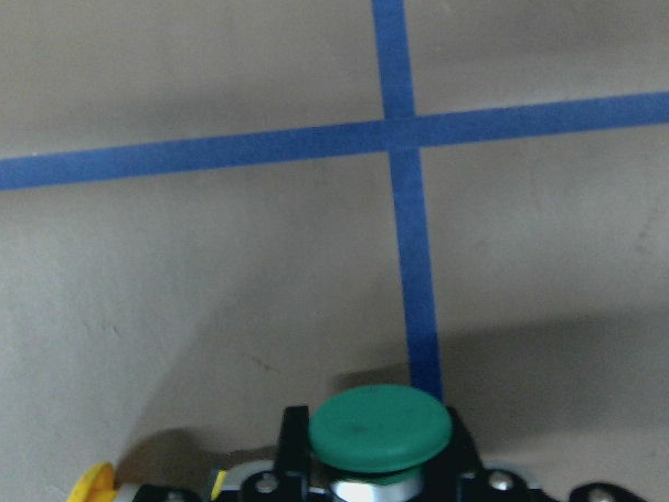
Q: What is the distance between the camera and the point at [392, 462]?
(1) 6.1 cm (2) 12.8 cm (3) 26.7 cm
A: (2) 12.8 cm
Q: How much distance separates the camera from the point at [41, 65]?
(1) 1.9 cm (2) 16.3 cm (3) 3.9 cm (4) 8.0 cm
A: (2) 16.3 cm
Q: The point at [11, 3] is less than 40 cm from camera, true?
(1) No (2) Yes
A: (2) Yes
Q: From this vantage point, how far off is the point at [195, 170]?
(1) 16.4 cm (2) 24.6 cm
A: (1) 16.4 cm
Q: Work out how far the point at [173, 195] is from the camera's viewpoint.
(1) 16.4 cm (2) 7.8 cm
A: (1) 16.4 cm
